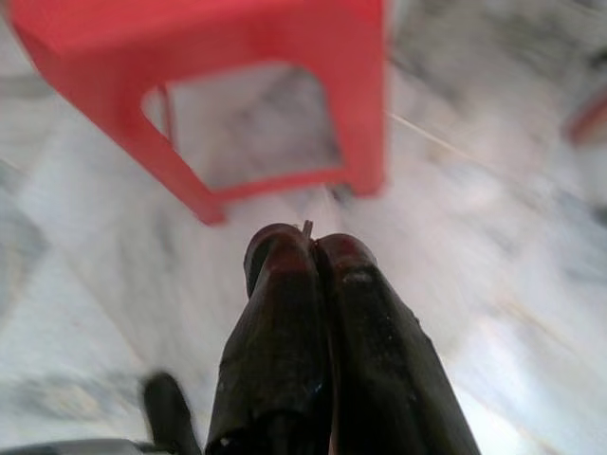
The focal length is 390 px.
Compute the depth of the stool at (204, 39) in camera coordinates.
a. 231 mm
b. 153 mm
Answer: a
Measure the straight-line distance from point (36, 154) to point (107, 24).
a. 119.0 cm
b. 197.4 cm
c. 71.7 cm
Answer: c
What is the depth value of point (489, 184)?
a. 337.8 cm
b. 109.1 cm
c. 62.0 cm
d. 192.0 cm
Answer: c
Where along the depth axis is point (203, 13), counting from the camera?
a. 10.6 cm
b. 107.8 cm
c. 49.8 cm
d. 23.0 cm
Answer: d
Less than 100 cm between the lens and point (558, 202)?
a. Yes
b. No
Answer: a
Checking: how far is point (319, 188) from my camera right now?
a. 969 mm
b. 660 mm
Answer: b
